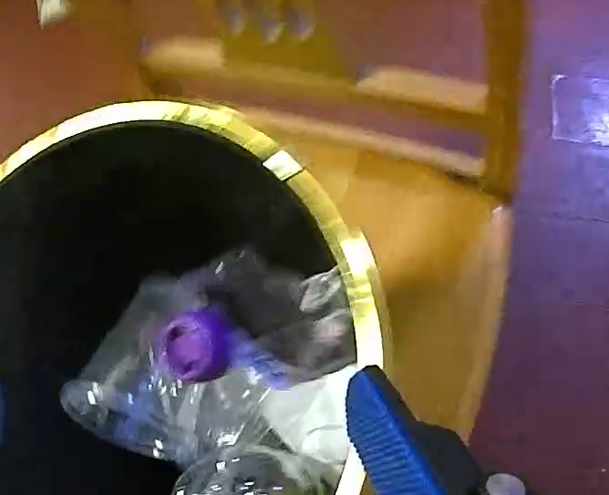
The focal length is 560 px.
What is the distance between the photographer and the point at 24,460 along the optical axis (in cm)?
27.3

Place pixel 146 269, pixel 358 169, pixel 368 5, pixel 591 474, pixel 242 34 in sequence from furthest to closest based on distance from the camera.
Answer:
pixel 368 5, pixel 591 474, pixel 358 169, pixel 242 34, pixel 146 269

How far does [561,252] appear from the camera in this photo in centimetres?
78.5

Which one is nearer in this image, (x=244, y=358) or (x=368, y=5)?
(x=244, y=358)

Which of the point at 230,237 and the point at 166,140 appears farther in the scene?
the point at 230,237

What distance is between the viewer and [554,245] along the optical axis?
791 millimetres

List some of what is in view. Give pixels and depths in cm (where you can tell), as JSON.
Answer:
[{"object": "bin", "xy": [23, 256], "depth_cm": 28.1}, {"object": "purple cap", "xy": [193, 343], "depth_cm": 29.2}, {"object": "crushed clear plastic bottle", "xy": [223, 448]}]

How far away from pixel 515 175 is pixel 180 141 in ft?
0.97

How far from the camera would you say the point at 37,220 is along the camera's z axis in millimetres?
273

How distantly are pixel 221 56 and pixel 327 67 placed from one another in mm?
104

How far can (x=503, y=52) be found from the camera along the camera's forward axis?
12.37 inches

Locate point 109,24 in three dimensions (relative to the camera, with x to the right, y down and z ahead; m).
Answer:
(-0.178, -0.214, 0.477)

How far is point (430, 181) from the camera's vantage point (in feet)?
1.53

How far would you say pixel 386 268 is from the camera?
1.468 ft

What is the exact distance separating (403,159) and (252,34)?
0.546 ft

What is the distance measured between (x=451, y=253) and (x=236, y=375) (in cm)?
21.7

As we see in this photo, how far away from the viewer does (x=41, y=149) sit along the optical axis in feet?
0.80

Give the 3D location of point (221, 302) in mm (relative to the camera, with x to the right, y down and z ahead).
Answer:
(-48, 32, 319)
